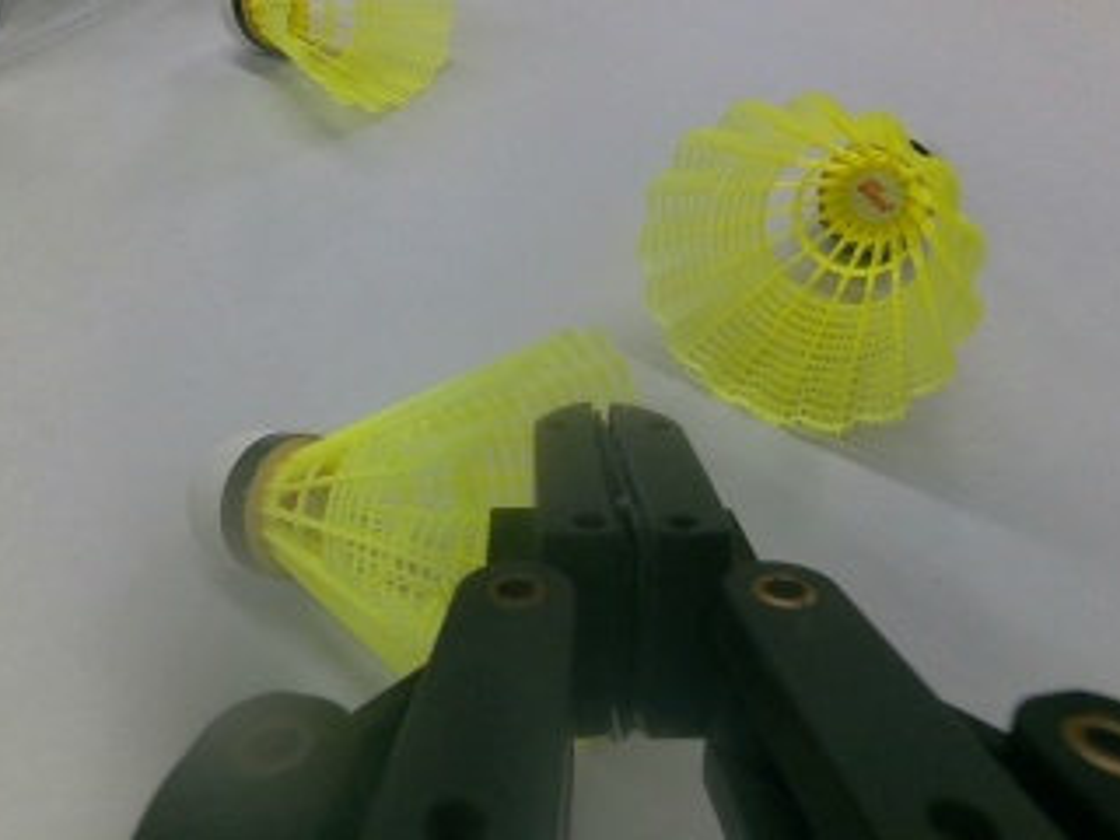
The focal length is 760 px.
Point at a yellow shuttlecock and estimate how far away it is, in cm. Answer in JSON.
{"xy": [810, 250], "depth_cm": 18.1}
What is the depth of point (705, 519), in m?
0.08
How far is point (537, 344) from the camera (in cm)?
17.7
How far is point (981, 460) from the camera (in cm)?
15.3
